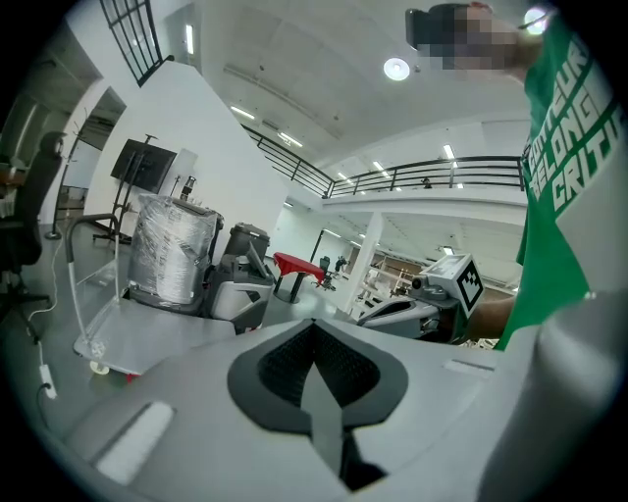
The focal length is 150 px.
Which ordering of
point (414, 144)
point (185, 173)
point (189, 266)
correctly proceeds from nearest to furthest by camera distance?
point (189, 266) → point (185, 173) → point (414, 144)

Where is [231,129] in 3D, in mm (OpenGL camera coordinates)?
(-1475, 2131, -1986)

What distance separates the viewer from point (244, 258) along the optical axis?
1.525 metres

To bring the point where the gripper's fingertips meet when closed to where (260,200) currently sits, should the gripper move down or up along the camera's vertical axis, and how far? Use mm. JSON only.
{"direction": "up", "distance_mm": 980}

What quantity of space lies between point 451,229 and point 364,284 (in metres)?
2.555

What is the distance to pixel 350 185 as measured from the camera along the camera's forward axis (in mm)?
4615

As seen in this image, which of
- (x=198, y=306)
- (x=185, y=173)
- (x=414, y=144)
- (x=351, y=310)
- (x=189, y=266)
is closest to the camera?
(x=189, y=266)

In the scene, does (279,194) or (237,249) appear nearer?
(237,249)

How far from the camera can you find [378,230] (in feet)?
9.772

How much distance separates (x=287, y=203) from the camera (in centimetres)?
533.0

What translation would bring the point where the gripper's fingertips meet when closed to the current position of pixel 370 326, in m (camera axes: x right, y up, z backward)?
(0.060, -0.039, -0.053)

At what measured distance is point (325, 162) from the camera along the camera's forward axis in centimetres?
621.4

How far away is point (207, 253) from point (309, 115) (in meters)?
6.059

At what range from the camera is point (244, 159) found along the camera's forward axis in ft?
7.396

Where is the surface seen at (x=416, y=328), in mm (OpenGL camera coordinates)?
(124, -96, -147)

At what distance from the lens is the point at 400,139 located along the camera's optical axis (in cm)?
358.1

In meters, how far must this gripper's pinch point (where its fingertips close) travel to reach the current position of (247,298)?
1.356

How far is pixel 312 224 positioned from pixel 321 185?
1723 millimetres

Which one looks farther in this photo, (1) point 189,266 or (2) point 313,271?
(2) point 313,271

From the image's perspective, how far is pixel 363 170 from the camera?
6.087 metres

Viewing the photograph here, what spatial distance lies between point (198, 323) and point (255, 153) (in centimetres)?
275.4

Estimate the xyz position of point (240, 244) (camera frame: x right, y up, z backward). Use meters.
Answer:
(-0.990, 0.074, -1.874)

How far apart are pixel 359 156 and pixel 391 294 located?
551.5 cm

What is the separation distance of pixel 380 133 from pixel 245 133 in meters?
4.151

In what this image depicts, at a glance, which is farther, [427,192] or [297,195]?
[297,195]

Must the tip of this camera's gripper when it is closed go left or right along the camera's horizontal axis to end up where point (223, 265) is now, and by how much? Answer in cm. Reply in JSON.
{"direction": "left", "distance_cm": 82.3}

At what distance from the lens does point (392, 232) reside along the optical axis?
456.9 cm
